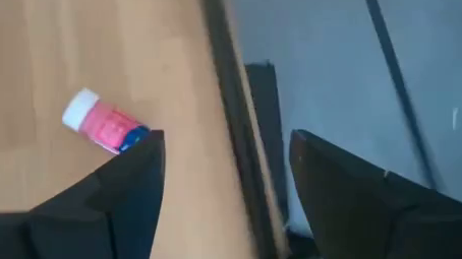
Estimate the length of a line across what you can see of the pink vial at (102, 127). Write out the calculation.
Real size ≈ 3.6 cm
Edges: (94, 141), (115, 107)
Size in pixels = √((115 - 94)² + (141 - 107)²) = 40 px
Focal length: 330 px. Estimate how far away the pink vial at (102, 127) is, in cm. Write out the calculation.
Depth = focal length × real size / size in pixels = 330 × 3.6 / 40 = 29.7 cm
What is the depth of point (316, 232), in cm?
7.6
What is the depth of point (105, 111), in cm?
30.1
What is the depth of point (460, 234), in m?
0.04
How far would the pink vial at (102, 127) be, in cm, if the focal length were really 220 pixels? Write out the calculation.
Depth = focal length × real size / size in pixels = 220 × 3.6 / 40 = 19.8 cm
